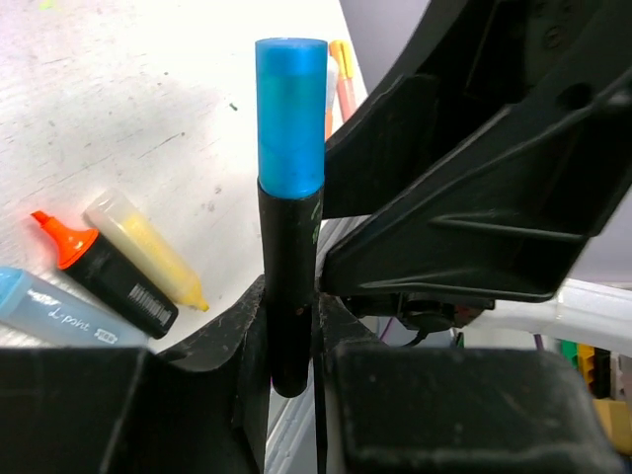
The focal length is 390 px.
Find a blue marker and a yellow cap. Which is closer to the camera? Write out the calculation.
Blue marker: at (290, 63), depth ≈ 7.6 cm
Yellow cap: at (339, 48), depth ≈ 45.1 cm
Depths: 7.6 < 45.1
Answer: blue marker
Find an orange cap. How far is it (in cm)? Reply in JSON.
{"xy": [73, 244], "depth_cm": 19.5}
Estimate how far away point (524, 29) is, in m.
0.127
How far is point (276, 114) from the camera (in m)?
0.080
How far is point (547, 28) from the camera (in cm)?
12.1
